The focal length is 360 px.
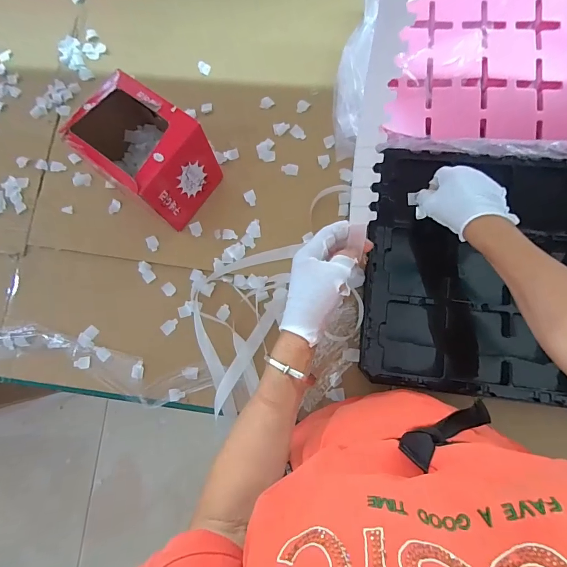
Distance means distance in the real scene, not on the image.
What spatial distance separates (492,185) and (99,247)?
591mm

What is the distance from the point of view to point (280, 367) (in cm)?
36.5

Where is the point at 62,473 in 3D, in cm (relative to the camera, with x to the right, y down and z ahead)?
(-83.9, 72.1, 135.4)

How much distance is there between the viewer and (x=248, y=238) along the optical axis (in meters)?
0.572

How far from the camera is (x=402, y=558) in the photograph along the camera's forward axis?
180mm

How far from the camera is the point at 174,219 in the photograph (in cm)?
54.8

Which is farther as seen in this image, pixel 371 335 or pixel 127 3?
pixel 127 3

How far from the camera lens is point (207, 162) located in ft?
1.731

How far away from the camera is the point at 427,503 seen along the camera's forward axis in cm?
21.2

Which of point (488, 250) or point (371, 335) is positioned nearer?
point (488, 250)

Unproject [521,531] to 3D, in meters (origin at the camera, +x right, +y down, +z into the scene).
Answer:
(0.122, 0.127, 0.182)

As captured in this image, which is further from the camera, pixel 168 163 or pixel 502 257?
pixel 168 163

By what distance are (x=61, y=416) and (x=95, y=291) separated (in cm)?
103.9

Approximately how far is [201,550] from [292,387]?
15.4 centimetres

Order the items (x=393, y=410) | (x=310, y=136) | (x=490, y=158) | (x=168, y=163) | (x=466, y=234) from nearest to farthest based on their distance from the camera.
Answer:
(x=393, y=410) < (x=466, y=234) < (x=168, y=163) < (x=490, y=158) < (x=310, y=136)

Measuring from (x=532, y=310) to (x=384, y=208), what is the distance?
23.7 centimetres

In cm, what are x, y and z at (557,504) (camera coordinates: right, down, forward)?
(14.2, 11.4, 18.4)

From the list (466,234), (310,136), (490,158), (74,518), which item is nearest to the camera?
(466,234)

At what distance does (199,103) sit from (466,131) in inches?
17.29

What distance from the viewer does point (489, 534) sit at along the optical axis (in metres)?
0.189

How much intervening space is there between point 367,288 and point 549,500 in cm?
34.7

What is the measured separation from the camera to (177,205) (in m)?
0.531

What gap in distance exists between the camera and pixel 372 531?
0.632ft
